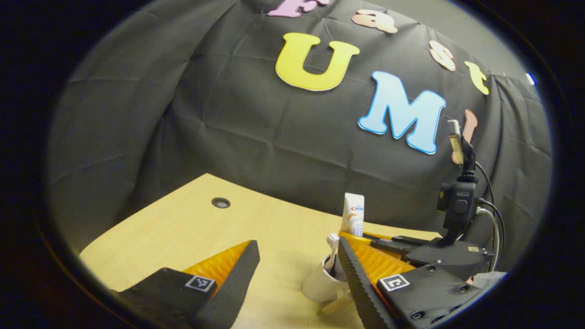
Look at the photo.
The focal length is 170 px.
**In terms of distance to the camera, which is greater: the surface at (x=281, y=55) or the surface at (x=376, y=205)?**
The surface at (x=376, y=205).

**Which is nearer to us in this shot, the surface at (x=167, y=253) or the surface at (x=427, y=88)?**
The surface at (x=167, y=253).

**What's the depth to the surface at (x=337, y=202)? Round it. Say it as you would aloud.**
Seventy-one centimetres.

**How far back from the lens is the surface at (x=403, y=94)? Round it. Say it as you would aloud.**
Fifty-eight centimetres.

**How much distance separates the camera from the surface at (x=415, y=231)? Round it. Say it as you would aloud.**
Sixty-one centimetres.

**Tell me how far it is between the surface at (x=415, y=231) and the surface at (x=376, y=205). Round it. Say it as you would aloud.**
Twenty-eight centimetres.

